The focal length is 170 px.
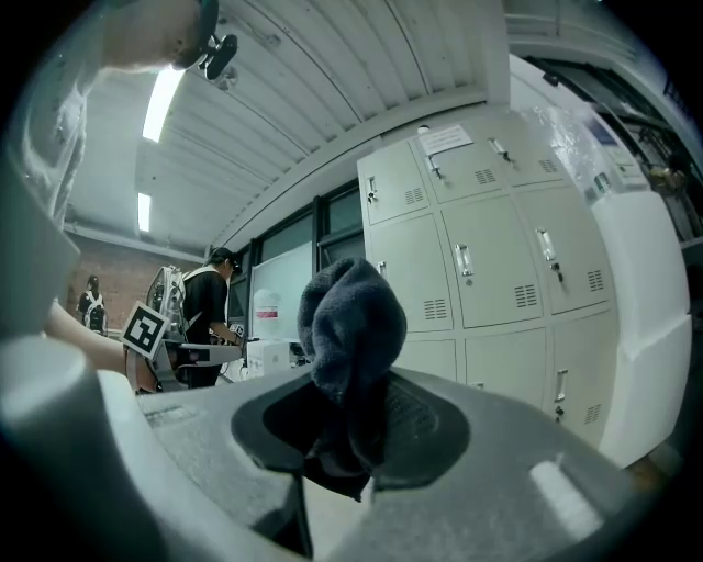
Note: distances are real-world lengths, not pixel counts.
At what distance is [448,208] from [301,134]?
73.45 inches

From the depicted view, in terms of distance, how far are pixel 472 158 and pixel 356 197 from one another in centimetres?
154.3

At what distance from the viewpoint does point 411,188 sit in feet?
2.052

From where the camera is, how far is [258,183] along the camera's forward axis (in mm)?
2053

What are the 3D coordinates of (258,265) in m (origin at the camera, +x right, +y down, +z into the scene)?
(-1.717, -0.293, 2.811)

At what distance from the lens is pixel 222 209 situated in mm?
2390

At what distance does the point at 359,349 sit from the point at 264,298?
5.109 ft

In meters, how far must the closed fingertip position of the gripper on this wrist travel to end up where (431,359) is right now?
0.512

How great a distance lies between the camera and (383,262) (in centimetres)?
64.0

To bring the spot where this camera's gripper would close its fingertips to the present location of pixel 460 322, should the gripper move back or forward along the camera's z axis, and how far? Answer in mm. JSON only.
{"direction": "forward", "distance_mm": 358}

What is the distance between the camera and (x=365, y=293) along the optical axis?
0.077 meters

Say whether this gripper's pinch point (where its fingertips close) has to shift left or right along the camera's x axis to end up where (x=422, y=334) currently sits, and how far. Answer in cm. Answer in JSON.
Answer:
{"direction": "right", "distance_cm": 24.3}

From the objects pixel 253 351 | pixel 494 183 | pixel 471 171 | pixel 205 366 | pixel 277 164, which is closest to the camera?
pixel 205 366

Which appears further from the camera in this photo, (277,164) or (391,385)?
(277,164)

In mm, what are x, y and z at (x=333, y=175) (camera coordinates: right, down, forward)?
(-221, -1245, 1751)

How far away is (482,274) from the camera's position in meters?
0.449

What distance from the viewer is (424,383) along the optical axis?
0.071 metres

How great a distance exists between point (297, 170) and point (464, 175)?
204.1cm

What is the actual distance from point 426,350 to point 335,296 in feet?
1.786

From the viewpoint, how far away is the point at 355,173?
175.9cm

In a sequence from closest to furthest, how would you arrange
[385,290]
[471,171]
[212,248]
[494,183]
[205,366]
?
[385,290]
[205,366]
[494,183]
[471,171]
[212,248]

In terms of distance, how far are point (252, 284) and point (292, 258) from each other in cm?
122.7

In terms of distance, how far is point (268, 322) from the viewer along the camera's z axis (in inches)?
54.20

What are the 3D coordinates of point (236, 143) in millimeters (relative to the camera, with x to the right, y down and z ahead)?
(-1326, -1585, 1345)

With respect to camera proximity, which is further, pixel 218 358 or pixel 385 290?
pixel 218 358

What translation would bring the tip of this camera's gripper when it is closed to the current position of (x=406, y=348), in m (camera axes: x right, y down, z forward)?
(0.197, 0.183, 0.433)

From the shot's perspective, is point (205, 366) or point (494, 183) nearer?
point (205, 366)
